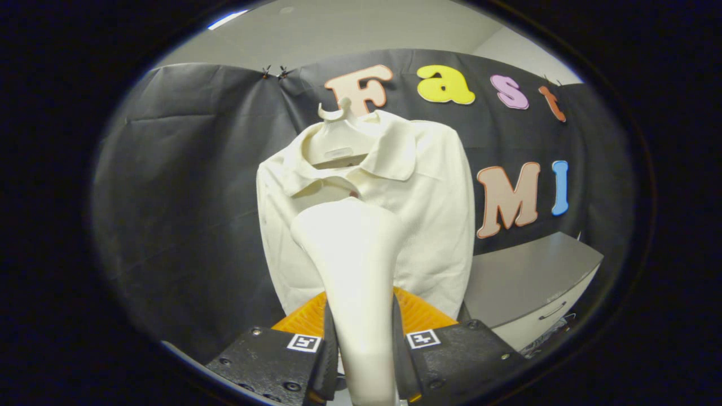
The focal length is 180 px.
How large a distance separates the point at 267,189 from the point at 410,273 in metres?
0.31

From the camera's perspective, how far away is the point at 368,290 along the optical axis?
0.331 ft

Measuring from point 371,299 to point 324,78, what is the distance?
0.85 m

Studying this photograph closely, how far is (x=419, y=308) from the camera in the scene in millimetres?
95

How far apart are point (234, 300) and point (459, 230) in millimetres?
633

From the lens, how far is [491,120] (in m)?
0.47

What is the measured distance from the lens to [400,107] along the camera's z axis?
21.11 inches

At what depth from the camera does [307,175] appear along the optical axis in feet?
0.88

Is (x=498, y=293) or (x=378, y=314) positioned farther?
(x=498, y=293)

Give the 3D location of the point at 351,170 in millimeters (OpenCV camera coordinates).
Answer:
(-21, -64, 260)

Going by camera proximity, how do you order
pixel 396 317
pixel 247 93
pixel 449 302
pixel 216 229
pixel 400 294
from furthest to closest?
pixel 247 93 > pixel 216 229 > pixel 449 302 > pixel 400 294 > pixel 396 317

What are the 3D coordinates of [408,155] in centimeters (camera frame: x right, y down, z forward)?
(6.3, -9.1, 25.6)

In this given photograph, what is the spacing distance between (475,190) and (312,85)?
80.5 centimetres

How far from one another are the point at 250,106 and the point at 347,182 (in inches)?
23.49

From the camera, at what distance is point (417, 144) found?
0.847 feet

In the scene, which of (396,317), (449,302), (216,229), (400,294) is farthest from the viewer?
(216,229)

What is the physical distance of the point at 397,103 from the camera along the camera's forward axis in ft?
1.75

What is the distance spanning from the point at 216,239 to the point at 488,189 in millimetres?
900

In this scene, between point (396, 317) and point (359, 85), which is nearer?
point (396, 317)

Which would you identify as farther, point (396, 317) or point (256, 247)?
point (256, 247)

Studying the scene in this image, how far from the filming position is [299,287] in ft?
0.99

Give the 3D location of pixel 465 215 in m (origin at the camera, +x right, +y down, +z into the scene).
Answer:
(0.152, 0.013, 0.250)

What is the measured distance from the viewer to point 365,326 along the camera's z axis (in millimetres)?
83
